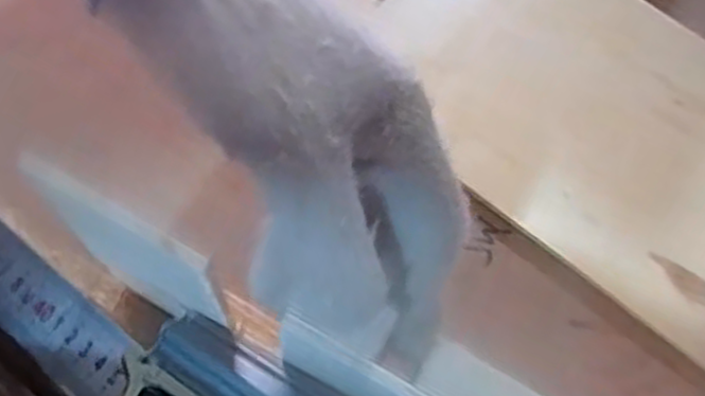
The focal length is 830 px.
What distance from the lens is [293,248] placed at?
0.851ft

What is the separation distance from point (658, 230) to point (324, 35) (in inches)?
12.98

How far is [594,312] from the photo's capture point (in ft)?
1.66

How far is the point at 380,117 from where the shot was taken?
0.871 ft

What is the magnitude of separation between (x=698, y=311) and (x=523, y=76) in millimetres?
180

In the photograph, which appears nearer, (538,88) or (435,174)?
(435,174)

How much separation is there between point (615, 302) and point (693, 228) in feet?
0.23

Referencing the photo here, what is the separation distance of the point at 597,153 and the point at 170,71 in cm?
34.8

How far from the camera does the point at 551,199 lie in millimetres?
512

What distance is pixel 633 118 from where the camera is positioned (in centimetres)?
54.2

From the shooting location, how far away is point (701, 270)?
50.7 centimetres

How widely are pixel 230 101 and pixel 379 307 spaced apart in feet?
0.26

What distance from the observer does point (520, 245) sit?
0.51 m

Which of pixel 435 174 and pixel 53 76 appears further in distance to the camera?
pixel 53 76

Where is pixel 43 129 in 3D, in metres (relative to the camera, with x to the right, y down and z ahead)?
(-0.201, -0.044, 0.527)

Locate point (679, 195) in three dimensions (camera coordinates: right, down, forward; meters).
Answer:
(0.202, -0.002, 0.522)

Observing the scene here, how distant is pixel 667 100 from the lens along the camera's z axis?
1.794 ft

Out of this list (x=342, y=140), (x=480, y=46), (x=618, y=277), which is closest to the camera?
(x=342, y=140)

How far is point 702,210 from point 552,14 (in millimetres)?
162

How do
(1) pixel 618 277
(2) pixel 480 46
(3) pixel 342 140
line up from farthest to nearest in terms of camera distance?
1. (2) pixel 480 46
2. (1) pixel 618 277
3. (3) pixel 342 140

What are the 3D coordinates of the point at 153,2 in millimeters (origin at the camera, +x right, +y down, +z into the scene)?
(-62, -61, 255)

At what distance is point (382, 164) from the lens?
27.5 centimetres

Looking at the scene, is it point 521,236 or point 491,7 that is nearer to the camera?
point 521,236
